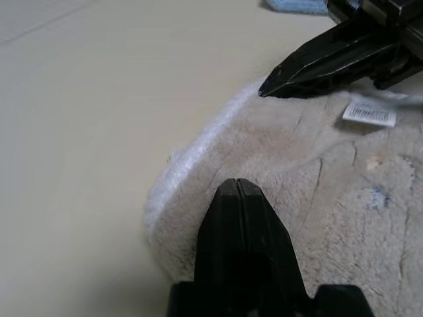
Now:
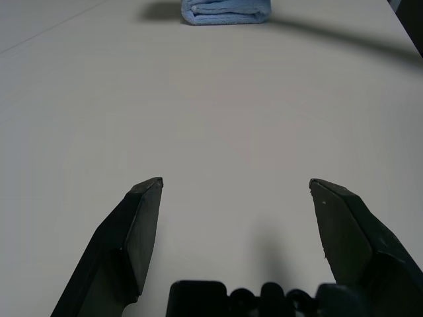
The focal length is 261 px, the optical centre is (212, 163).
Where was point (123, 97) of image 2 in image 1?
[153, 132]
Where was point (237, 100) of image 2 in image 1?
[335, 185]
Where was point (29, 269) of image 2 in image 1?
out of view
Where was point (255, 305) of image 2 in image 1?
on the gripper
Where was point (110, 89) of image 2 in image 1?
[140, 111]
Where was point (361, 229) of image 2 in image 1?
on the gripper
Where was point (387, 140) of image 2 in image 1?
out of view
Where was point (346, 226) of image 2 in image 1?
on the gripper
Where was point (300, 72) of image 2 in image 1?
out of view
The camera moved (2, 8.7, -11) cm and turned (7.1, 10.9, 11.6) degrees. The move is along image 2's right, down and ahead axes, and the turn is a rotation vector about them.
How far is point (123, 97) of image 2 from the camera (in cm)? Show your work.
In image 1: (153, 132)
Lens distortion: small
With the camera's turn undone = (153, 132) rotated by (-7.1, -10.9, -11.6) degrees = (96, 182)
Parallax in y = 182 - 97 = 85 px
Pixels from centre = 182 - 163 = 19 px
Depth = (focal length * move down - pixels from centre * move ahead) / parallax = (261 * 8.7 - 19 * (-11)) / 85 = (2270.7 - (-209)) / 85 = 2479.7 / 85 = 29.2 cm
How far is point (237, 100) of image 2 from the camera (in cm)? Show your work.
In image 1: (335, 185)
Lens distortion: small
With the camera's turn undone = (335, 185) rotated by (-7.1, -10.9, -11.6) degrees = (285, 196)
Parallax in y = 196 - 100 = 96 px
Pixels from centre = 196 - 163 = 33 px
Depth = (focal length * move down - pixels from centre * move ahead) / parallax = (261 * 8.7 - 33 * (-11)) / 96 = (2270.7 - (-363)) / 96 = 2633.7 / 96 = 27.4 cm
